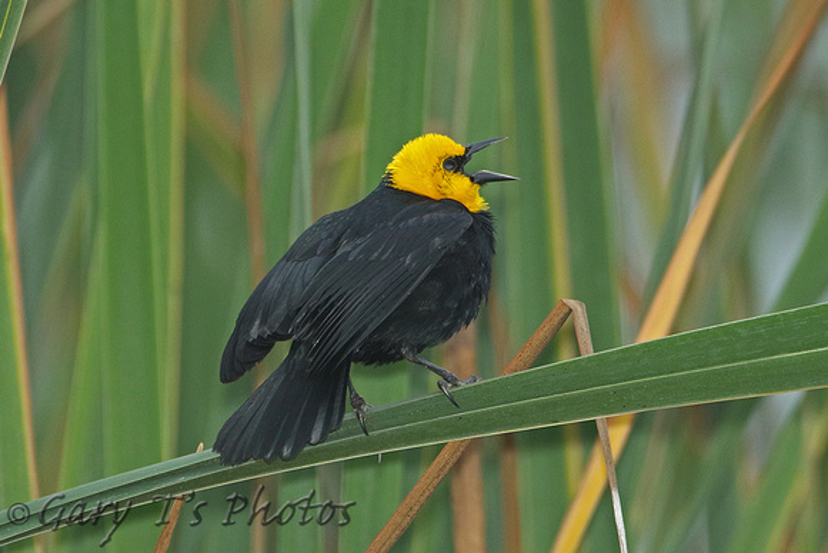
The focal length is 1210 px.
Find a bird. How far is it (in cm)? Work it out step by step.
Position in the image: (361, 299)
Endpoints: (221, 462), (501, 139)
Size in pixels = √((501 − 221)² + (462 − 139)²) = 427 px
True size ≈ 16.5 cm
Distance = focal length × true size / size in pixels = 1210 × 16.5 / 427 = 46.8 cm
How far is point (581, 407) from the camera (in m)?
0.390
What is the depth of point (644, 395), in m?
0.382
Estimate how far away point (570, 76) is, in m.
0.477
